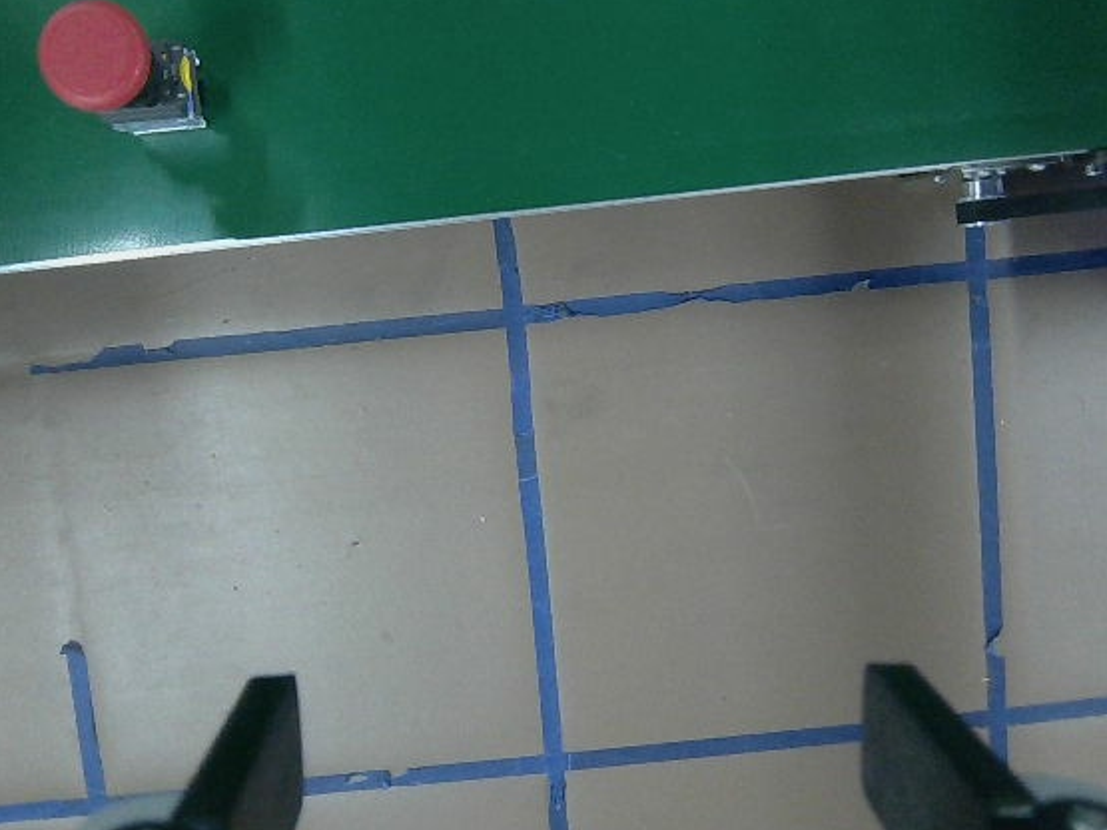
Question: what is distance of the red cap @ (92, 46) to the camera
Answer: 33.0 centimeters

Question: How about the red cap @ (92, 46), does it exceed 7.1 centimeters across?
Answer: No

